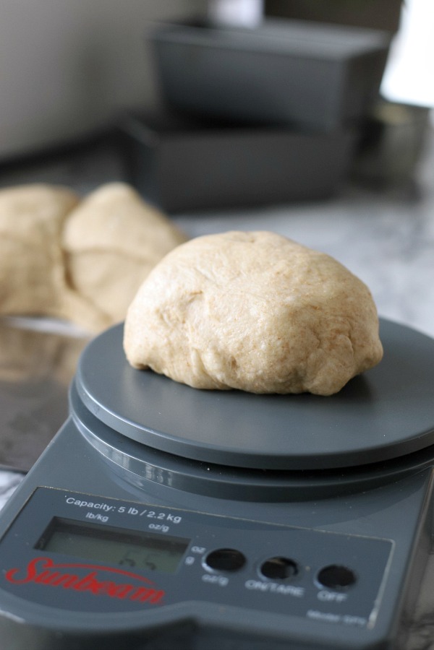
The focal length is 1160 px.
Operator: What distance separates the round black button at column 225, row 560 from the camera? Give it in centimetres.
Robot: 44.7 cm
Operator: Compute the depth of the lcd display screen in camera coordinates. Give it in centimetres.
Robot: 45.9 cm
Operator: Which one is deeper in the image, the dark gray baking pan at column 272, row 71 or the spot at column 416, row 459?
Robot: The dark gray baking pan at column 272, row 71
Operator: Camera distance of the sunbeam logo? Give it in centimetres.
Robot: 44.1 cm
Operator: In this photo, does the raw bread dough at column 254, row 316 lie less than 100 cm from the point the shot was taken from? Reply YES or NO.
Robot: YES
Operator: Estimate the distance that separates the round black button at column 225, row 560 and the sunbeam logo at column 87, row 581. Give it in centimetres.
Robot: 5.3 cm
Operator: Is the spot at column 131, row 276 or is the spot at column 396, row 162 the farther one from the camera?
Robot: The spot at column 396, row 162
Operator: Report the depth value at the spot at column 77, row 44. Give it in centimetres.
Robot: 107.2 cm
